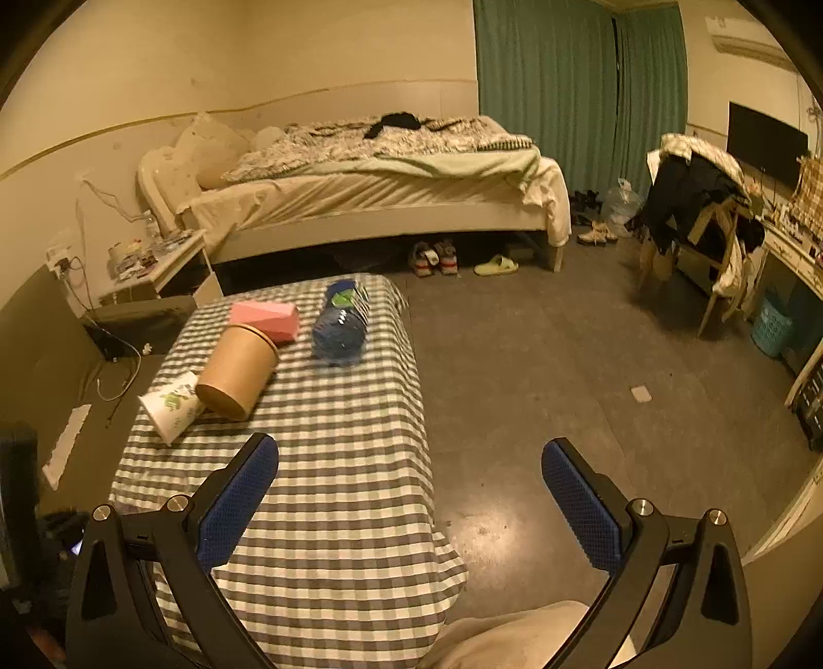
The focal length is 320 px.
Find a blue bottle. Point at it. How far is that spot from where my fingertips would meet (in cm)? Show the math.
Where the fingertips would meet: pixel (414, 433), depth ≈ 12.9 cm
Blue bottle: pixel (341, 326), depth ≈ 37.7 cm
Forward = object depth - fingertip depth = 37.7 - 12.9 = 24.8 cm
Right of the fingertips ≈ -8.6 cm
Down from the fingertips ≈ -6.0 cm
Straight-line distance = √(forward² + right² + down²) = √(24.8² + (-8.6)² + (-6.0)²) = 26.9 cm
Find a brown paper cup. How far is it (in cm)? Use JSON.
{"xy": [244, 358], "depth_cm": 32.0}
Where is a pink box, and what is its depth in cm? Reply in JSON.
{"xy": [275, 319], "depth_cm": 41.1}
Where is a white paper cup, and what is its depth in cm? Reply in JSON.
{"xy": [173, 405], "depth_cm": 28.6}
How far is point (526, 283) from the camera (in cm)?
152.2
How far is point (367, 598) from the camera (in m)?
0.192
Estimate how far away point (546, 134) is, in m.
2.353
